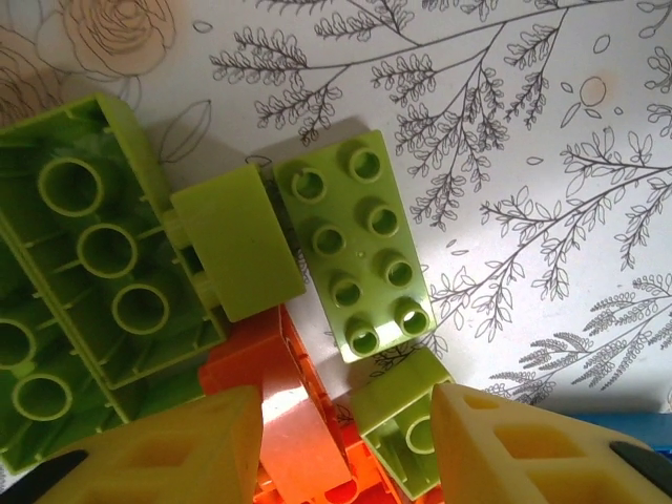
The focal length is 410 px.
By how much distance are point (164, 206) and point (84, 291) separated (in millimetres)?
30

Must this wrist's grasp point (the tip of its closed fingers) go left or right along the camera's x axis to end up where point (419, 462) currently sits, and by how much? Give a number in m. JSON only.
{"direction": "right", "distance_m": 0.023}

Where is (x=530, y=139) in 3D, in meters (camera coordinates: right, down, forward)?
(0.060, -0.036, 0.128)

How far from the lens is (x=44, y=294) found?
9.2 cm

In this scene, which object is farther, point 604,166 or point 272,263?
point 604,166

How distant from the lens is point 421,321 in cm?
12.3

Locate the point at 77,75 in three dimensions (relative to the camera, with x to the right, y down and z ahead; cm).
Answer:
(-6.7, -4.6, 10.4)

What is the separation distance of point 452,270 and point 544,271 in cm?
3.4

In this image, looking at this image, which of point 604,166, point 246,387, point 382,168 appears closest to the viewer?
point 246,387

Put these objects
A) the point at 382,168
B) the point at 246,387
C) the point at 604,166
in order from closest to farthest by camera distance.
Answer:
1. the point at 246,387
2. the point at 382,168
3. the point at 604,166

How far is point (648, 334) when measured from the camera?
15.5cm

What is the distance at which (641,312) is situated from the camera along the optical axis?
0.15 metres

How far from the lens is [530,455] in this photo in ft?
0.23

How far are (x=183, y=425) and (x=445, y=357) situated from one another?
9.5cm

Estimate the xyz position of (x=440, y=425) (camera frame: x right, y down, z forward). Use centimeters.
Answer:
(2.2, 3.7, 8.7)

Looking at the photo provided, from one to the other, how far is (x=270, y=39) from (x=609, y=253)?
13.2 cm

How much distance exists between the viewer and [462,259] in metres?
0.13

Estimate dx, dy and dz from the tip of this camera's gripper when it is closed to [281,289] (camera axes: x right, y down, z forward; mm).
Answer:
(-15, -26, 0)

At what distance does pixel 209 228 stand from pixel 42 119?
0.137ft

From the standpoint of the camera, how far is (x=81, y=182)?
99 mm

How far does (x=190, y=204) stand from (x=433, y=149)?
0.07 meters

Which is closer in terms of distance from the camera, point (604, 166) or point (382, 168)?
point (382, 168)

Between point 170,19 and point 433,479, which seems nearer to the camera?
point 170,19

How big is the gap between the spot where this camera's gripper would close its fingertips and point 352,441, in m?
0.05

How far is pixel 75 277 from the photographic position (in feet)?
0.33

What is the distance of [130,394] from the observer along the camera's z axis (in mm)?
109

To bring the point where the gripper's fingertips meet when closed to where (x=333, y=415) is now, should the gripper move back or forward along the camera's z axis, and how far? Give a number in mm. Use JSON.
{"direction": "forward", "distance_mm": 27}
